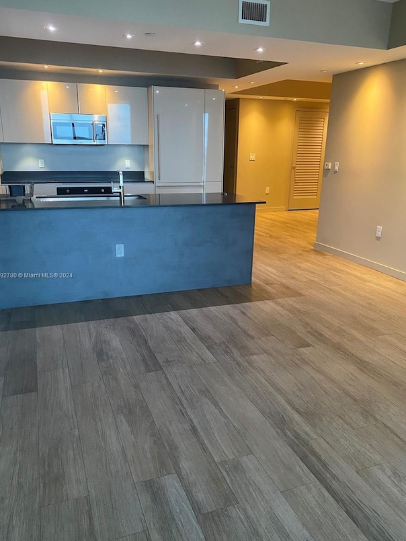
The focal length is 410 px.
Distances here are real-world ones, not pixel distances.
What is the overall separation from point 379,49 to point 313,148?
5.23 m

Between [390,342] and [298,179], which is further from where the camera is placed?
[298,179]

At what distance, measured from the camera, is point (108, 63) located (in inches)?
209

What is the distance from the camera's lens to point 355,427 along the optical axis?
7.10ft

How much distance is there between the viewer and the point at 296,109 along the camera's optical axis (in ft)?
28.5

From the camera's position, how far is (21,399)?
2.34 metres

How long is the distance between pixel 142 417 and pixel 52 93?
4.86 metres

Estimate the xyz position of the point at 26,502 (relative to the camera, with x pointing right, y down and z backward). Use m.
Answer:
(-0.72, 0.95, -1.66)

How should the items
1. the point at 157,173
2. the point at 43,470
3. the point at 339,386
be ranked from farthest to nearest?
the point at 157,173, the point at 339,386, the point at 43,470

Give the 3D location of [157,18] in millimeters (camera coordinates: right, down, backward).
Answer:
(-352, -1951, -3209)

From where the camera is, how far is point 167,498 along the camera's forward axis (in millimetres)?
1708

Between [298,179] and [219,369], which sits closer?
[219,369]

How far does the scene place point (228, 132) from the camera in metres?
8.75

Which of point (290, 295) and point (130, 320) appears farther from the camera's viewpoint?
point (290, 295)

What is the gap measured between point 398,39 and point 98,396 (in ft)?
13.2

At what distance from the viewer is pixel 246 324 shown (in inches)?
134

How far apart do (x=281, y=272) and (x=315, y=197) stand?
511cm

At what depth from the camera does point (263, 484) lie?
1.79 metres

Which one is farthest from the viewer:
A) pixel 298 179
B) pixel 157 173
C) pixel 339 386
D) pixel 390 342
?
pixel 298 179

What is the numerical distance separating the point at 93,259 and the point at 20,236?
651 mm

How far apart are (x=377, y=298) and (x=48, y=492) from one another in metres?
3.45

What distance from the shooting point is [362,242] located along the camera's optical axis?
5241 mm

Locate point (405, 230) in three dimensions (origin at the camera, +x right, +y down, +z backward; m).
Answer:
(2.25, -0.45, -4.60)
